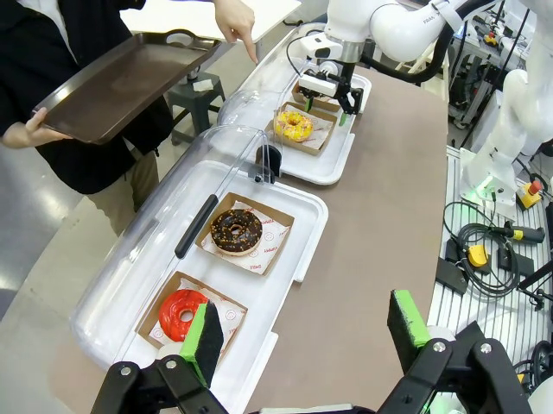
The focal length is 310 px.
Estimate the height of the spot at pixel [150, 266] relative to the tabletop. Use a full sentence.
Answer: Measured up from the tabletop, the spot at pixel [150, 266] is at 151 mm.
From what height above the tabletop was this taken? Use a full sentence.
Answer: The camera is 526 mm above the tabletop.
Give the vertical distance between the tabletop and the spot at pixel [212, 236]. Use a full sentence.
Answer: Relative to the tabletop, the height of the spot at pixel [212, 236] is 36 mm.
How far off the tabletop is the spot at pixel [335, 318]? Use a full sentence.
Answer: Measured up from the tabletop, the spot at pixel [335, 318] is at 0 mm.
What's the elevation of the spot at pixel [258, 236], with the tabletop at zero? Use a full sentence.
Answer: Relative to the tabletop, the height of the spot at pixel [258, 236] is 28 mm.
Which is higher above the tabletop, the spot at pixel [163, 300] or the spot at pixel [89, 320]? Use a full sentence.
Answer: The one that's higher is the spot at pixel [89, 320].
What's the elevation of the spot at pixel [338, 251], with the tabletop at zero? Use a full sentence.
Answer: The spot at pixel [338, 251] is 0 mm above the tabletop.
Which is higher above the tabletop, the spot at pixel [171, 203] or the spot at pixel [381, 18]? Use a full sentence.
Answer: The one that's higher is the spot at pixel [381, 18].
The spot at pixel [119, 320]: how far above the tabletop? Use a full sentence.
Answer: The spot at pixel [119, 320] is 143 mm above the tabletop.
